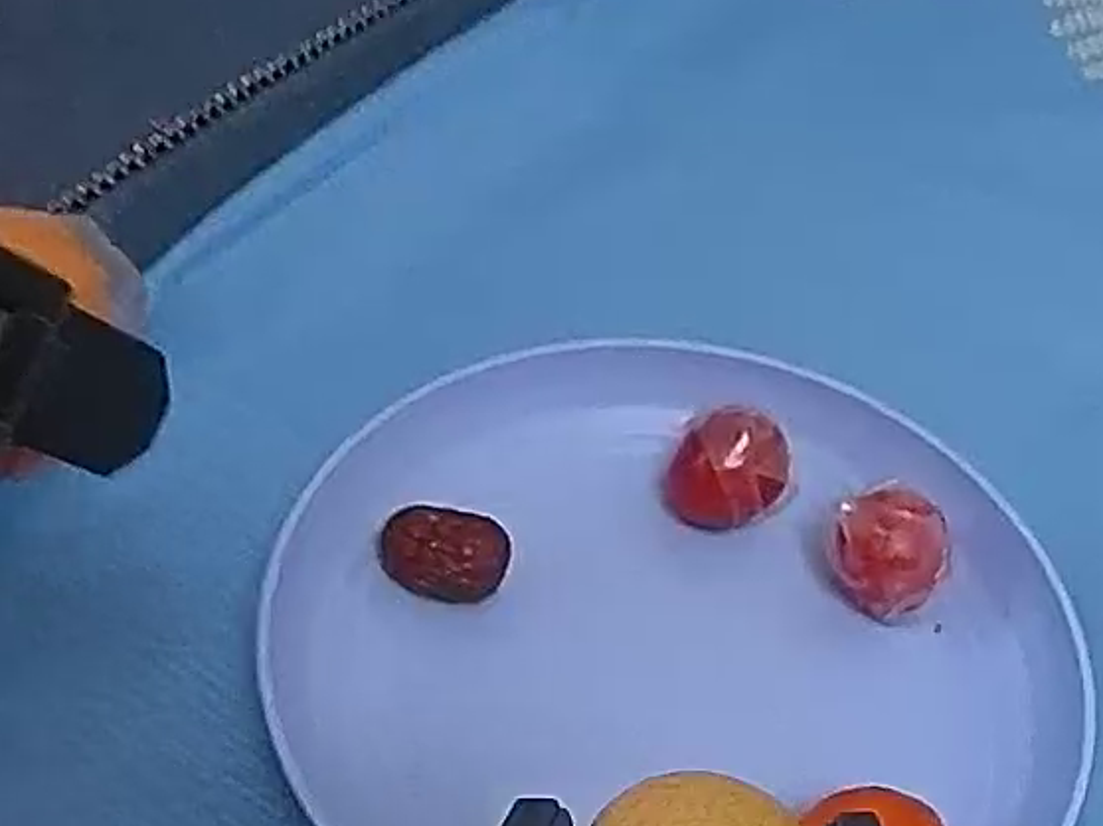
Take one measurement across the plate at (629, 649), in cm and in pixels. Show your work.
Actual size ≈ 20.3 cm
Opposite edges: (260, 614), (1080, 626)
Size in pixels = √((1080 - 260)² + (626 - 614)²) = 820 px
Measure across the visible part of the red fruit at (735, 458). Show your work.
Actual size ≈ 3.5 cm
Opposite edges: (701, 528), (759, 412)
Size in pixels = √((759 - 701)² + (528 - 412)²) = 130 px
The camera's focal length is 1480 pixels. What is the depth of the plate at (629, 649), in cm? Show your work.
Depth = focal length · actual size / size in pixels = 1480 · 20.3 / 820 = 36.6 cm
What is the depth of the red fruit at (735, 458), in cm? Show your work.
Depth = focal length · actual size / size in pixels = 1480 · 3.5 / 130 = 39.8 cm
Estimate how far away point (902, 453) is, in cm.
40.5
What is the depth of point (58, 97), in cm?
37.1
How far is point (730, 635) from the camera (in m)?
0.376
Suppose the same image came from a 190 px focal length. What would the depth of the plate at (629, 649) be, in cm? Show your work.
Depth = focal length · actual size / size in pixels = 190 · 20.3 / 820 = 4.7 cm
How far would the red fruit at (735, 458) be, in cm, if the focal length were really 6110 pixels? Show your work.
Depth = focal length · actual size / size in pixels = 6110 · 3.5 / 130 = 164.5 cm
